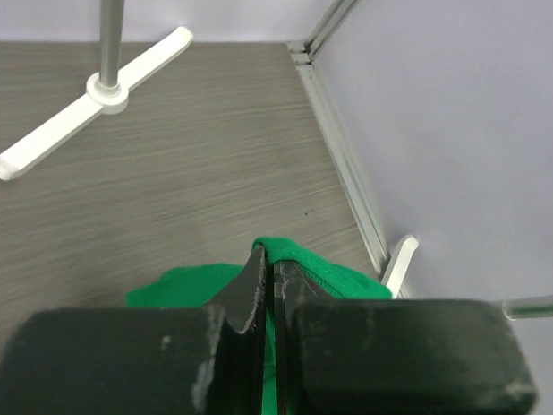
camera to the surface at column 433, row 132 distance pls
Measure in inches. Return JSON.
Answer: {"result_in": 23.7}
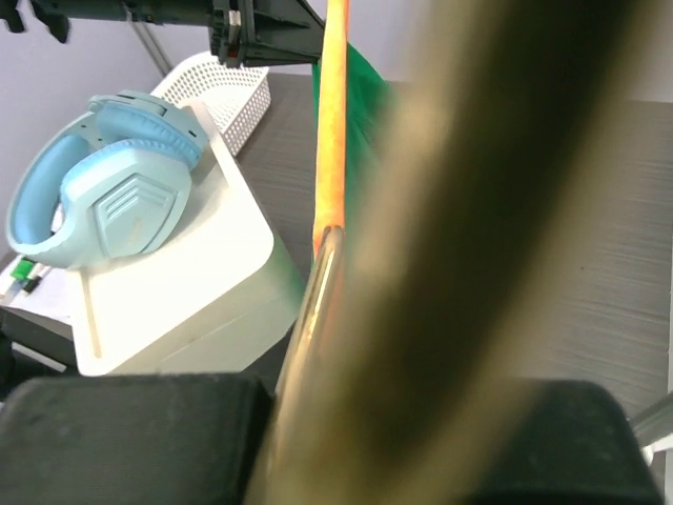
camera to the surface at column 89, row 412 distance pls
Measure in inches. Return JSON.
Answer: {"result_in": 1.2}
